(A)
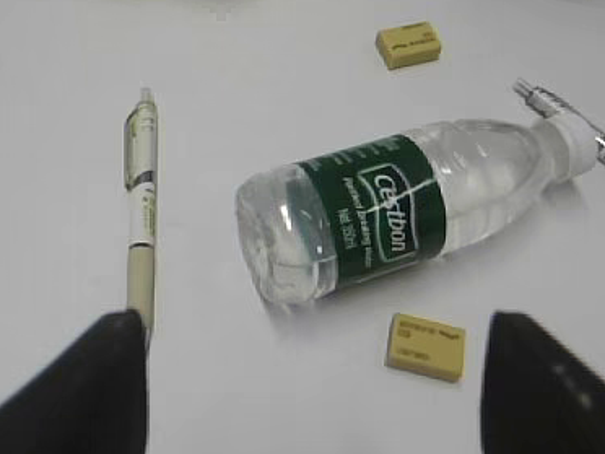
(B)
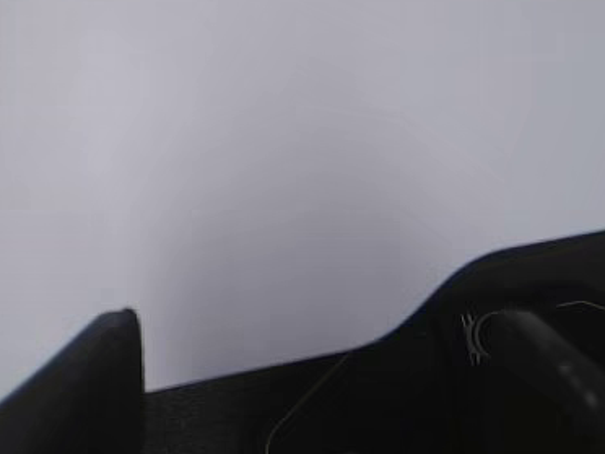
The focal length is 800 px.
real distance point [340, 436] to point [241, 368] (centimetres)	77.8
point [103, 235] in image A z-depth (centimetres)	37.6
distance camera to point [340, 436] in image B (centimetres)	102.8
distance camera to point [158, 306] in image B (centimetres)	27.9
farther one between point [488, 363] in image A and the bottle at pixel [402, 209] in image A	bottle at pixel [402, 209] in image A
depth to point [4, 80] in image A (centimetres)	41.5
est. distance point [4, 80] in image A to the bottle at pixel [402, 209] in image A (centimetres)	22.4
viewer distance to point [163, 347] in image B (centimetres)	27.9
